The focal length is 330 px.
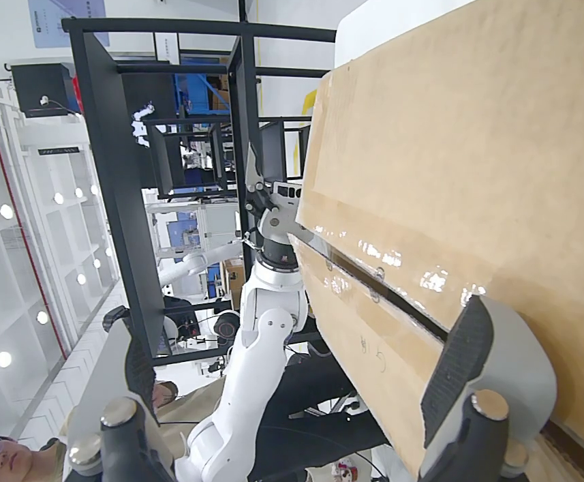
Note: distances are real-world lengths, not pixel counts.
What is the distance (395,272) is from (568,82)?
3.98 inches

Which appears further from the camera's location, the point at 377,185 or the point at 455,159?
the point at 377,185

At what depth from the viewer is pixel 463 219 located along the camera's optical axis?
0.411 feet

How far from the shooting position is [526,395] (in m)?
0.071

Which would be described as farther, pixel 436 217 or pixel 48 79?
pixel 48 79

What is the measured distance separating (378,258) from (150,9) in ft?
12.213

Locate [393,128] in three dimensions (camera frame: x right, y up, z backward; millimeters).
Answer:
(52, 58, -178)

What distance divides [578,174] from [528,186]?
15mm

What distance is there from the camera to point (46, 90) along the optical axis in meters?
2.958

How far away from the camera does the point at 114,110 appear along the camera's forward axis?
844 mm

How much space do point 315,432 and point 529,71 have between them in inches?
37.99

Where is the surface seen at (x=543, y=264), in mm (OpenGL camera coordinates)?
(73, -7, -91)

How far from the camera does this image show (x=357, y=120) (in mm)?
219

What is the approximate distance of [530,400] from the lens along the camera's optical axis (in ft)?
0.230

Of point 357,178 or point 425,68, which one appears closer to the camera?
point 425,68

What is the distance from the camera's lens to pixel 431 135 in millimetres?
149

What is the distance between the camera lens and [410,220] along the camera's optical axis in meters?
0.158

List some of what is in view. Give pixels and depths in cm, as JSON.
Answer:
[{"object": "cardboard", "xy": [531, 131], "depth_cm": 10.2}]
